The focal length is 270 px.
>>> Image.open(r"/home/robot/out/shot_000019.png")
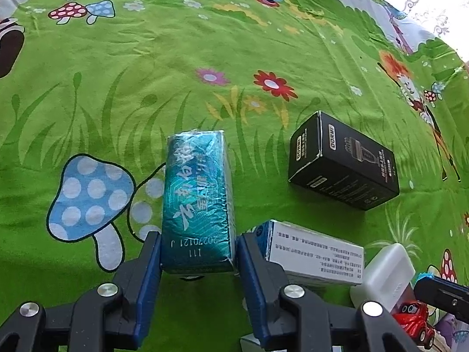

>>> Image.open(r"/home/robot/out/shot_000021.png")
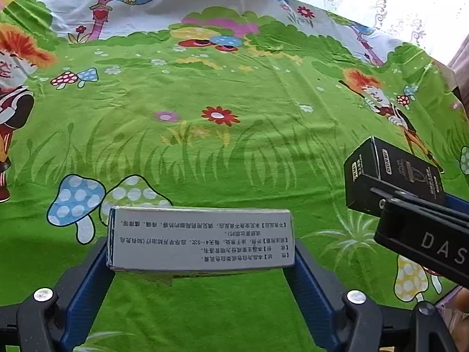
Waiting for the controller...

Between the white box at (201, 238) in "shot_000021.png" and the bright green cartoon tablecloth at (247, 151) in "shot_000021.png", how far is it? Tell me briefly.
Close to 0.187 meters.
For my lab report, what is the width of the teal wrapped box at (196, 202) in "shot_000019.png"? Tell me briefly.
0.029 meters
